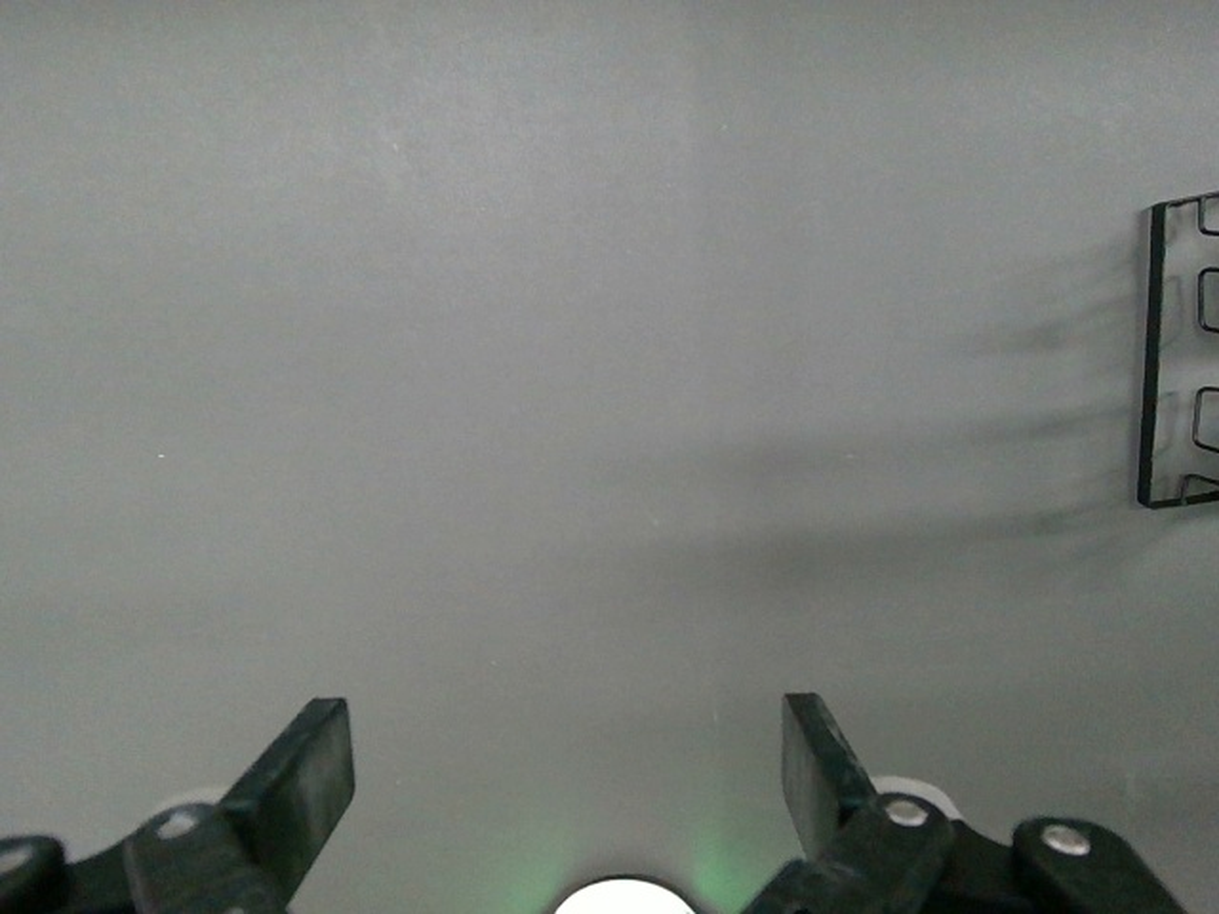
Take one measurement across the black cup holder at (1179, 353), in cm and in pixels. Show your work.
Physical span ≈ 22.6 cm
Edges: (1177, 200), (1177, 505)
Span in pixels = 505 − 200 = 305 px
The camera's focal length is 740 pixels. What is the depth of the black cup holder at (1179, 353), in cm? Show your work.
Depth = focal length × physical span / span in pixels = 740 × 22.6 / 305 = 54.8 cm
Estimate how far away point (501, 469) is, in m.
0.57
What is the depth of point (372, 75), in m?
0.50
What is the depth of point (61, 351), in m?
0.55
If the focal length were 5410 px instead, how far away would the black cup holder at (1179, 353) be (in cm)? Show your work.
Depth = focal length × physical span / span in pixels = 5410 × 22.6 / 305 = 400.9 cm
